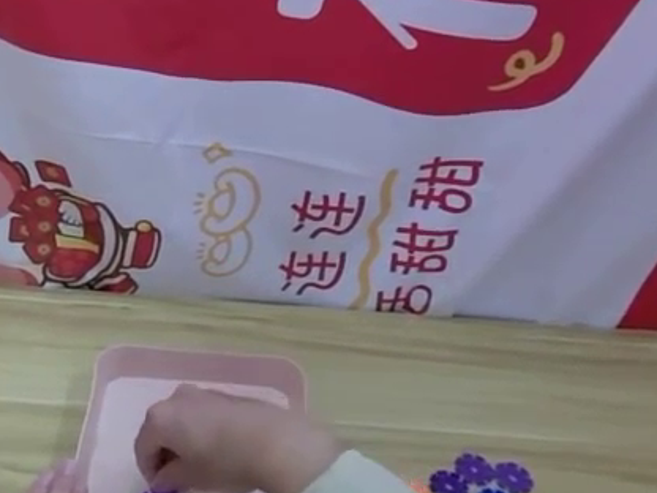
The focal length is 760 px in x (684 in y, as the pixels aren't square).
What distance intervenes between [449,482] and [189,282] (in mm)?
320

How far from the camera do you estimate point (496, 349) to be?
2.704 feet

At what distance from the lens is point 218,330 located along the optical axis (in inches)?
30.16

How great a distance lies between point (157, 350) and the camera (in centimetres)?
71.7

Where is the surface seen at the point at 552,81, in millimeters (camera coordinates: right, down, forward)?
(184, -154, 673)

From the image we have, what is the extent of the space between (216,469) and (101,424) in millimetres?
209

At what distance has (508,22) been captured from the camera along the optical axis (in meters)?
0.620

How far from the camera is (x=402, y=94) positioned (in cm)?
66.7

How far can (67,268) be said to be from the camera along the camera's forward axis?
30.04 inches

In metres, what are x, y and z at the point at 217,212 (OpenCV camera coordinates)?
(-0.108, -0.036, 0.724)

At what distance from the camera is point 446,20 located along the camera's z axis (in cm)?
61.3

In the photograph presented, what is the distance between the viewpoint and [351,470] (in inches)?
17.39

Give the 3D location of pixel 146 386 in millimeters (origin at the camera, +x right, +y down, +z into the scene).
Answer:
(-166, 142, 679)

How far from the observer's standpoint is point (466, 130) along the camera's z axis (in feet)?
2.301
